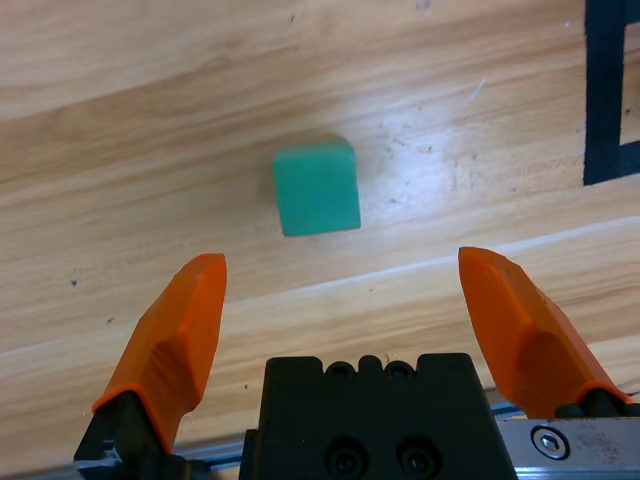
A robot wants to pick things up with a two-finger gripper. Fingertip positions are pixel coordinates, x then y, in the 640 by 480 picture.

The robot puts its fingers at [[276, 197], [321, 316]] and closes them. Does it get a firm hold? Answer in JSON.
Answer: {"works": false, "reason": "finger_hits_object"}

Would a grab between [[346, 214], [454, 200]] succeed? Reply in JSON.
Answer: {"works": false, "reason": "finger_hits_object"}

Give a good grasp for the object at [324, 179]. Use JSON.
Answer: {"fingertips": [[262, 189], [372, 175]]}

